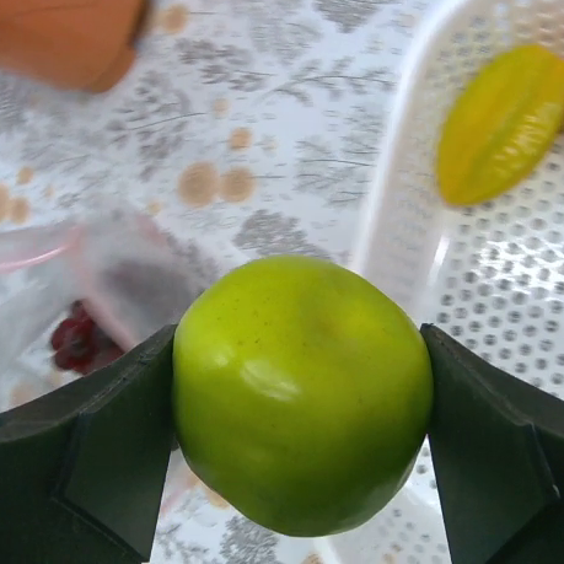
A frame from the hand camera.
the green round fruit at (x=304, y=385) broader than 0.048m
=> Yep.
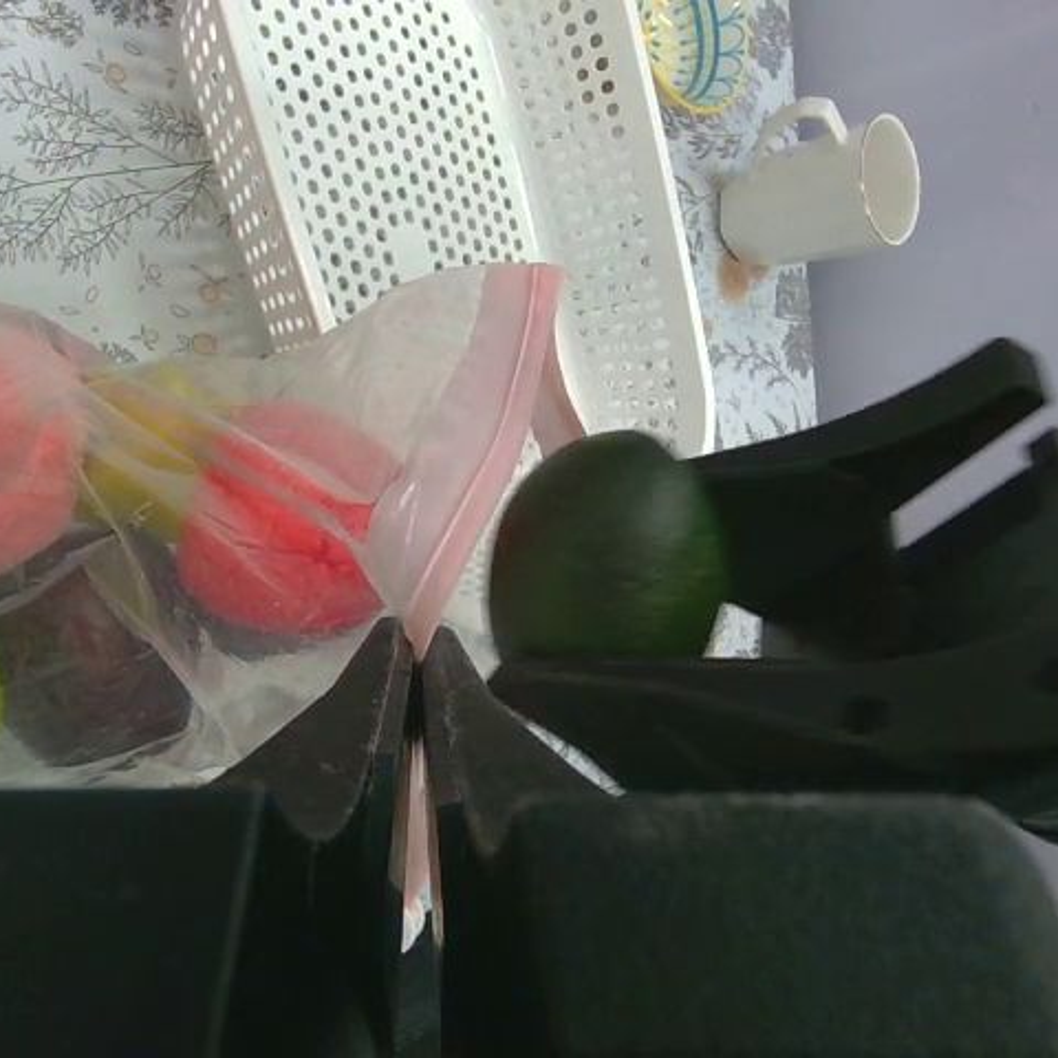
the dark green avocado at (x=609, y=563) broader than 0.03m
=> Yep.
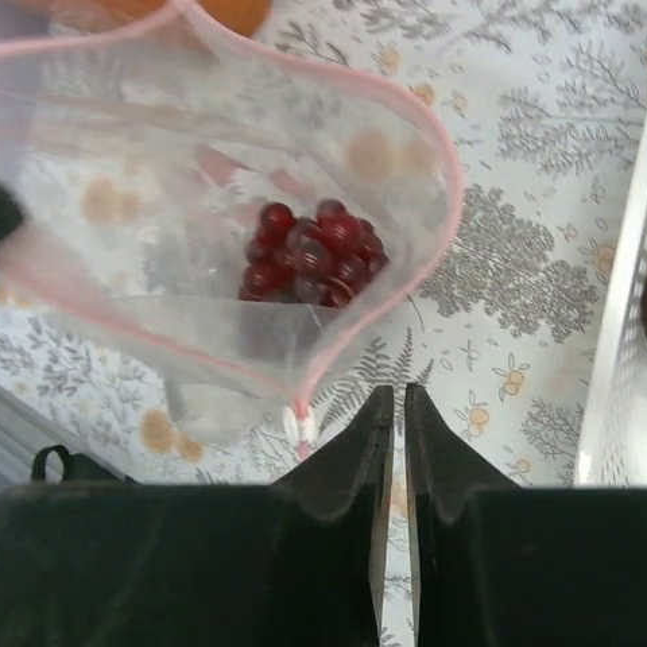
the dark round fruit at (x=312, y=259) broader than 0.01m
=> Yep.
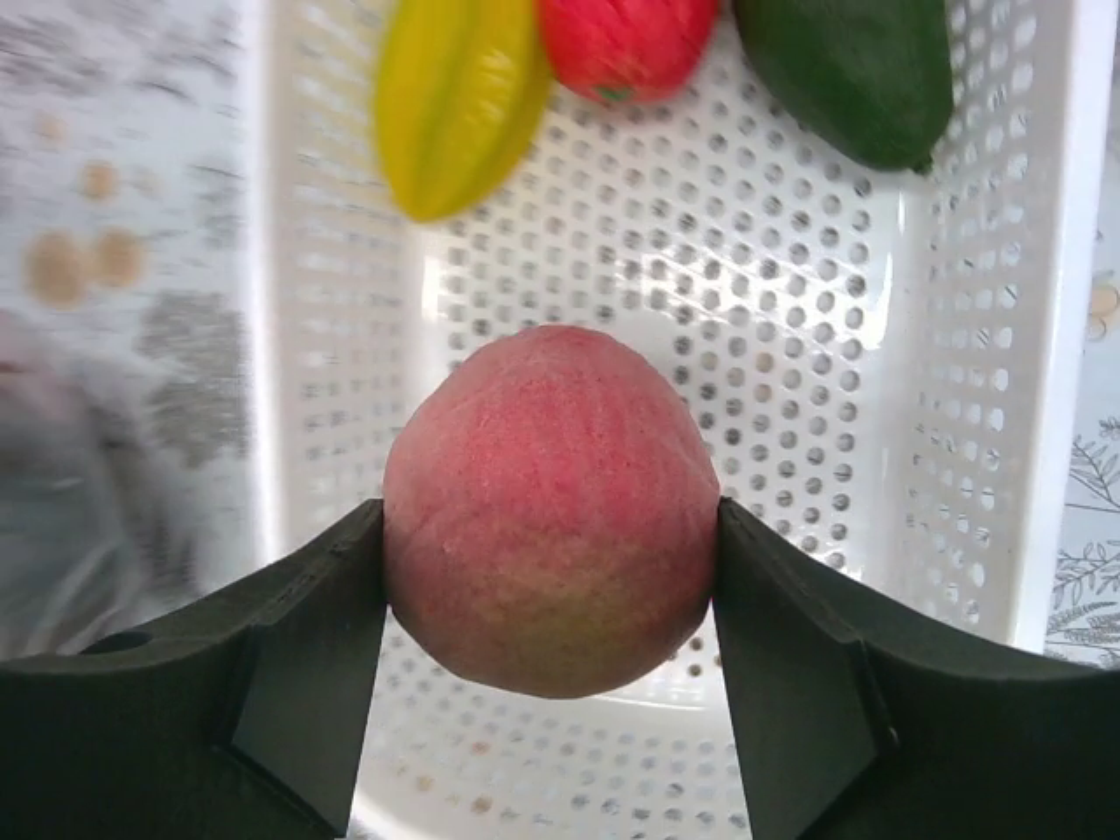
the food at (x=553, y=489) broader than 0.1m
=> Nope.
